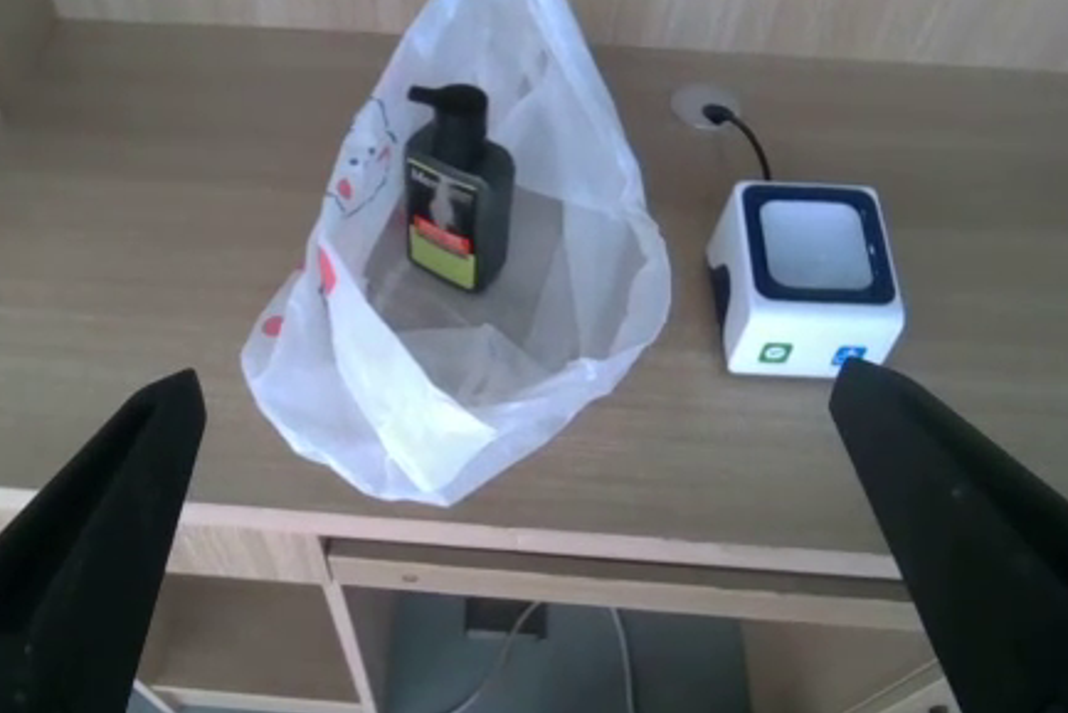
The width across the bottle works out to 6.6 centimeters.
From the viewpoint of this photo, the bottle is 47.0 centimeters away.
